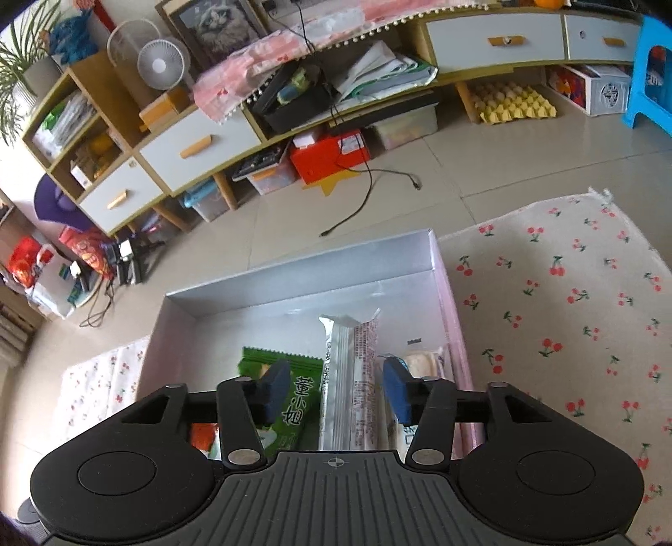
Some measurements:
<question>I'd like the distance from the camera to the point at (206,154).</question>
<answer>0.83m.</answer>
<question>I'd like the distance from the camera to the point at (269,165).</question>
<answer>0.87m.</answer>
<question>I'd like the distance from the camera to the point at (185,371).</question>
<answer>0.27m.</answer>
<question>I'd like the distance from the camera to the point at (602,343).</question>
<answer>0.15m.</answer>
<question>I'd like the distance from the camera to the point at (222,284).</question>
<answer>0.26m.</answer>
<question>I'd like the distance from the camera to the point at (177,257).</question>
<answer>1.05m.</answer>
